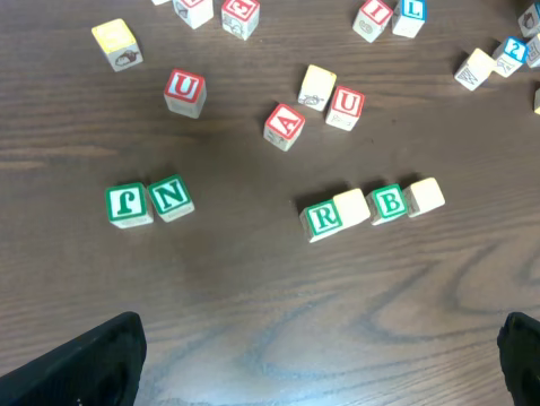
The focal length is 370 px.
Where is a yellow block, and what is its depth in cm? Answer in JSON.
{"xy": [111, 33], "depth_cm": 34.2}
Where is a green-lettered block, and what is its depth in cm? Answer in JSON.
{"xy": [170, 196], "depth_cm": 31.6}
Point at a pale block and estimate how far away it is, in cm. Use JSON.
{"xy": [347, 101], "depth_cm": 37.7}
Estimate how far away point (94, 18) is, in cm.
37.4
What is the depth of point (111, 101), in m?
0.357
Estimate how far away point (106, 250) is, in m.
0.323
